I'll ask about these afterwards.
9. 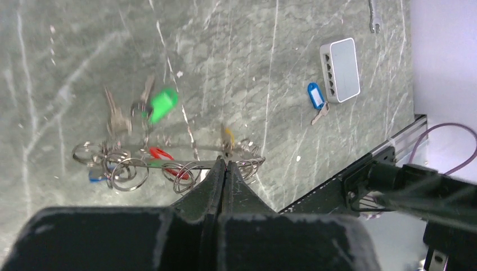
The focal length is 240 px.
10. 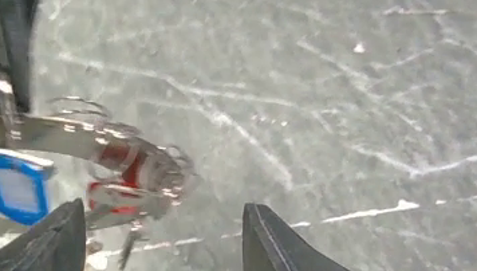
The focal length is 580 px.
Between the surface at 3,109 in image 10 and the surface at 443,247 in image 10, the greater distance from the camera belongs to the surface at 443,247 in image 10.
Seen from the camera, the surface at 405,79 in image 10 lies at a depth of 0.634 m.
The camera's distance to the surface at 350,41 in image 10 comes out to 0.640 m.
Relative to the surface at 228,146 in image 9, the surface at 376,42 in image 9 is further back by 0.162 m.
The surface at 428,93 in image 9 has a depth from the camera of 0.643 m.
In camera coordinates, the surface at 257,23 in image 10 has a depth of 0.620 m.
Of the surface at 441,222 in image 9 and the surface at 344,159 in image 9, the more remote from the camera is the surface at 344,159 in image 9.
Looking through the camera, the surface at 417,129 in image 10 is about 0.607 m away.
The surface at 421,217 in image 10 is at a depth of 0.559 m.
